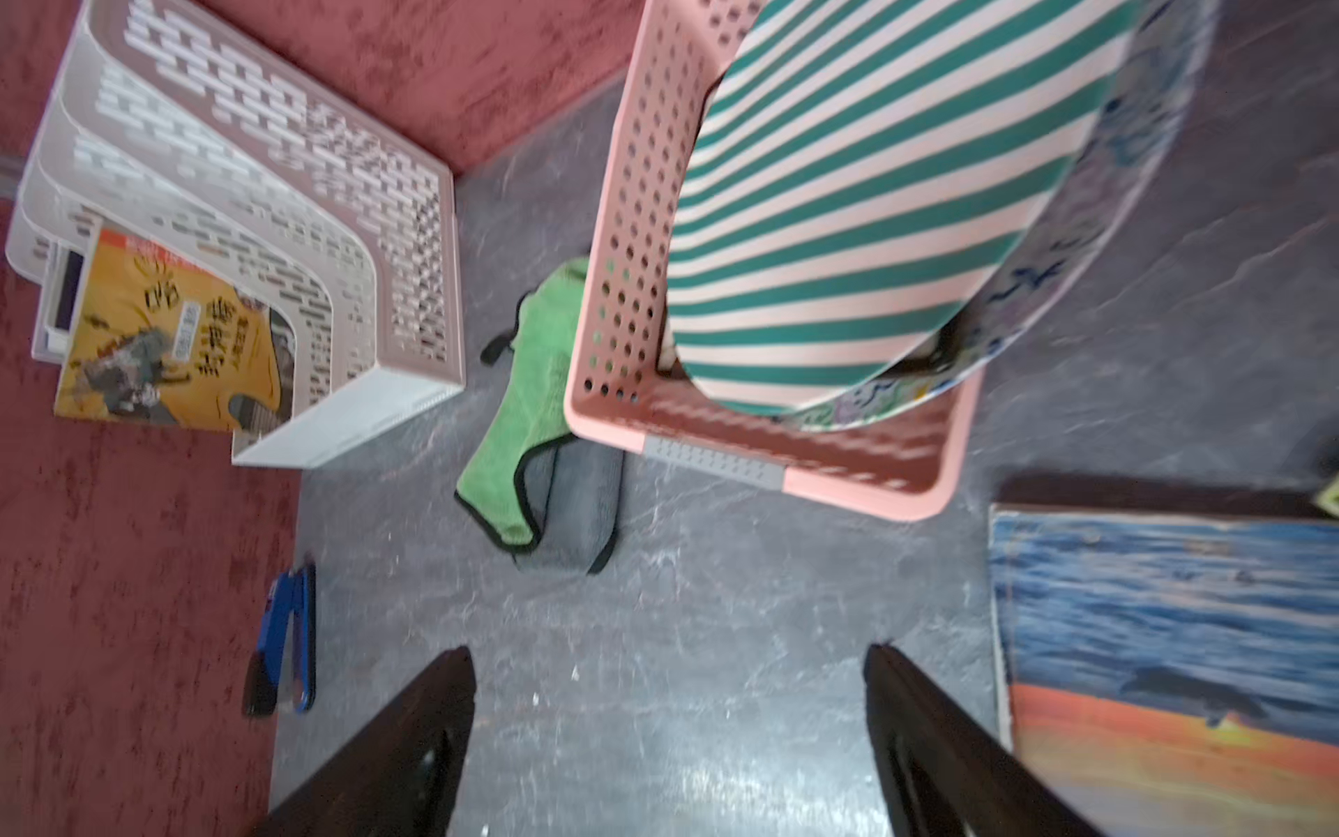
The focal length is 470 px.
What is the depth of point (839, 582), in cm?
27.4
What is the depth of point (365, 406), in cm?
48.4
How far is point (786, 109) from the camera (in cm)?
26.8
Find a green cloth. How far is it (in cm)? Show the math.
Pixel: (541, 323)
Edge pixels: (490, 537), (576, 259)
Size in the image = sqrt((576 - 490)**2 + (537 - 259)**2) = 291 px
Physical size ~ 23.0 cm
Distance = focal length * physical size / size in the image = 470 * 23.0 / 291 = 37.1 cm
